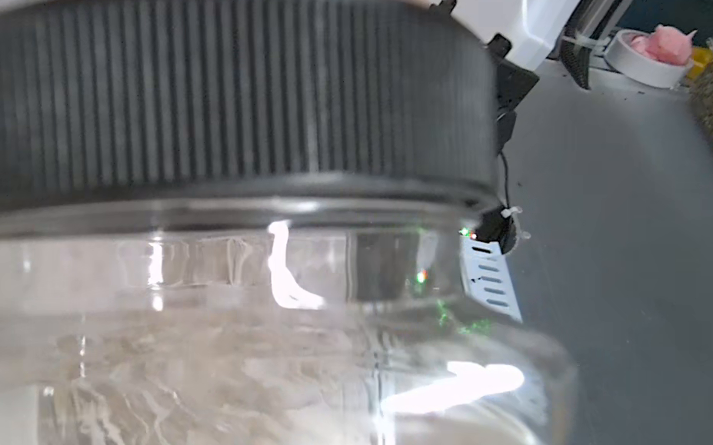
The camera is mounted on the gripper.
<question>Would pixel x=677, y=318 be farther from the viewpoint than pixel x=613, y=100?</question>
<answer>no</answer>
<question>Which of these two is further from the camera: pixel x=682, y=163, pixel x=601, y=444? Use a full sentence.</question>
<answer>Given pixel x=682, y=163 and pixel x=601, y=444, the farther one from the lens is pixel x=682, y=163.</answer>
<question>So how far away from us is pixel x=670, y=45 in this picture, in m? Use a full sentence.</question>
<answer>The range from the camera to pixel x=670, y=45 is 0.798 meters.</answer>
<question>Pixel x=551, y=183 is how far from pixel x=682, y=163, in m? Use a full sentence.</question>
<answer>Measured point to point, pixel x=682, y=163 and pixel x=551, y=183 are 0.191 meters apart.</answer>
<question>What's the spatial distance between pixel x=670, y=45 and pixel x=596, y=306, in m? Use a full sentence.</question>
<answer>The estimated distance from pixel x=596, y=306 to pixel x=670, y=45 is 0.439 meters.</answer>
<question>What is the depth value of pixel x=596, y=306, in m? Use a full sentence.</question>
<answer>In camera coordinates, pixel x=596, y=306 has a depth of 0.499 meters.</answer>
